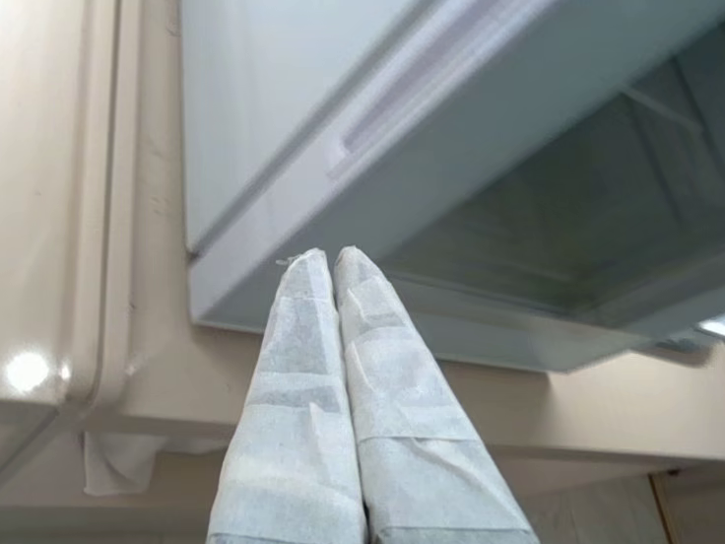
Which of these two is further from the camera: the spot at pixel (x=701, y=12), the mini fridge at pixel (x=276, y=62)? Answer: The mini fridge at pixel (x=276, y=62)
Distance of the spot at pixel (x=166, y=381) from the lens? A rough figure will do. Answer: 39 cm
Give me the depth of the spot at pixel (x=626, y=543). A rough figure will do. Answer: 204 cm
Let me know the depth of the spot at pixel (x=374, y=69). A rough figure will do. Answer: 30 cm
What is the depth value of the spot at pixel (x=76, y=46)? A rough figure will do. Answer: 46 cm
How far from the camera would you say the spot at pixel (x=212, y=153) is? A rough figure will do. Answer: 41 cm
